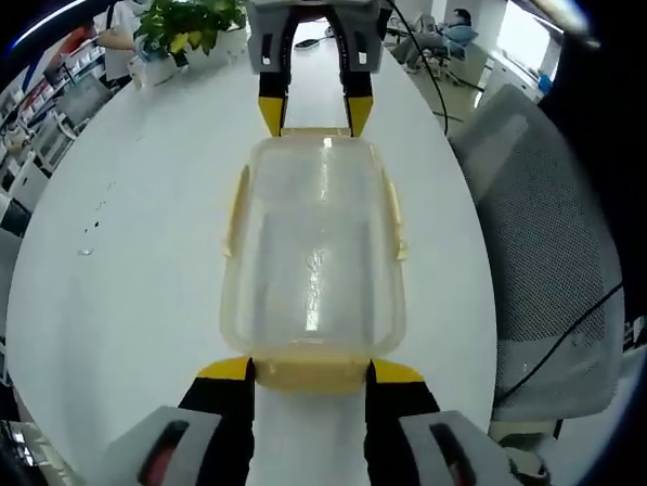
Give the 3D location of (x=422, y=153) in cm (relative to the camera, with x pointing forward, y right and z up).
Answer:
(31.0, 15.1, 13.7)

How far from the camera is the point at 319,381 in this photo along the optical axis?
0.340 ft

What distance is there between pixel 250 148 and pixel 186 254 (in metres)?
0.174

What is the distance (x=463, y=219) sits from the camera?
0.262 metres

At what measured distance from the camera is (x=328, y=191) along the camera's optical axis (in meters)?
0.166

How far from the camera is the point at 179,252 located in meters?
0.228

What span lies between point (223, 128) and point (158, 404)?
404 millimetres

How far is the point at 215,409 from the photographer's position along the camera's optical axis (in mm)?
58

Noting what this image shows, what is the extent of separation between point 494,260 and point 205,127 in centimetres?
50.0

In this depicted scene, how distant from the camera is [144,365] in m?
0.168

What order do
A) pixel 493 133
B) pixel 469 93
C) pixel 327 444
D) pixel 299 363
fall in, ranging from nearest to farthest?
pixel 299 363
pixel 327 444
pixel 493 133
pixel 469 93

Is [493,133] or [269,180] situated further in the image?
[493,133]

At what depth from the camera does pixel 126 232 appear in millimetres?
238

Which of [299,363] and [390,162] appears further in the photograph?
[390,162]

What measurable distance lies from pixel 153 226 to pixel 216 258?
0.386 ft

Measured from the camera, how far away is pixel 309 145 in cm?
17.8

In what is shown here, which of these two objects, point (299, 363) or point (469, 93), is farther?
point (469, 93)

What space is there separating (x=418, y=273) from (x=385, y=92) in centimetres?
38.4

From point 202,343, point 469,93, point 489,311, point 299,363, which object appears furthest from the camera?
point 469,93

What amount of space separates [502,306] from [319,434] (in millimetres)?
258

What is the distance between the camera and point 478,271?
231 mm

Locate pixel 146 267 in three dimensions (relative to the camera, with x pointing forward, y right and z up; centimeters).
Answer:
(21.8, -21.4, -2.7)

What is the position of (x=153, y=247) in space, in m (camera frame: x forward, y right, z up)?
(0.229, -0.211, -0.004)
